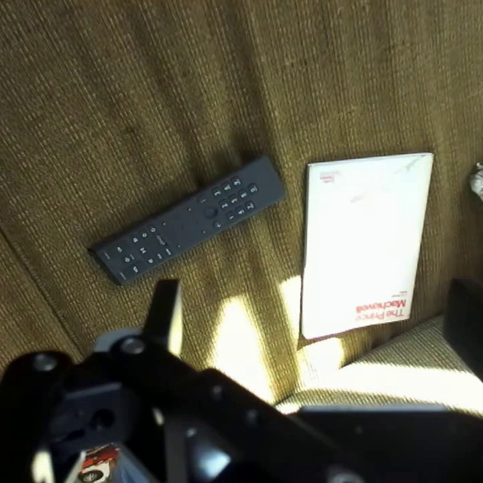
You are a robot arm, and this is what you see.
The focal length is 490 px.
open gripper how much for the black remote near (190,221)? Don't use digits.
Four centimetres
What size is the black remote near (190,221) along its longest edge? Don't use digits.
Seventeen centimetres
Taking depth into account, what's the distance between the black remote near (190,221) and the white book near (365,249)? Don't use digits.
Nineteen centimetres
